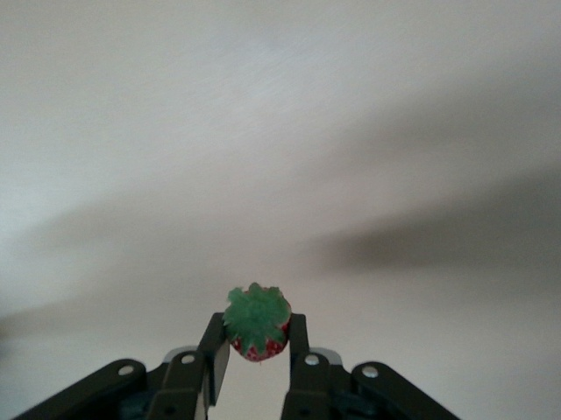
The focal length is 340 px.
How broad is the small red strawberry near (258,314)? Around 1 in
